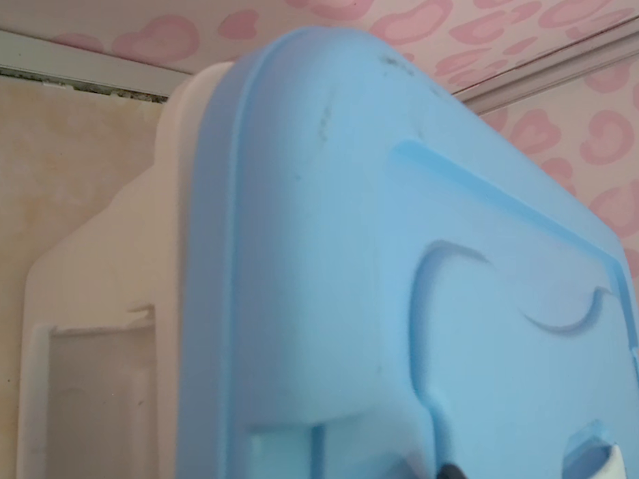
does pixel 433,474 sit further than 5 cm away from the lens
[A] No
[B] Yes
[B] Yes
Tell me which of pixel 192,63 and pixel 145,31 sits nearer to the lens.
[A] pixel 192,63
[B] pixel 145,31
[B] pixel 145,31
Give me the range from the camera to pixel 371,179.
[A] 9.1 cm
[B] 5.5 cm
[A] 9.1 cm
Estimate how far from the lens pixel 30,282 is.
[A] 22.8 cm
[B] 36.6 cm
[A] 22.8 cm
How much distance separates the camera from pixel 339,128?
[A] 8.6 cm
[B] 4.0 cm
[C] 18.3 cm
[A] 8.6 cm
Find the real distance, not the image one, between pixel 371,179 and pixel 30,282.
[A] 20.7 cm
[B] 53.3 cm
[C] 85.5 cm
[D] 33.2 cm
[A] 20.7 cm
